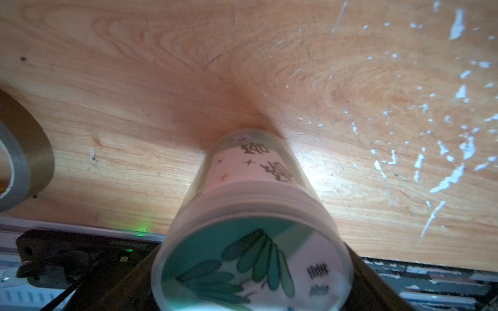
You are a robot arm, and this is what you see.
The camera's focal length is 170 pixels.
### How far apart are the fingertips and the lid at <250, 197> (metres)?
0.053 metres.

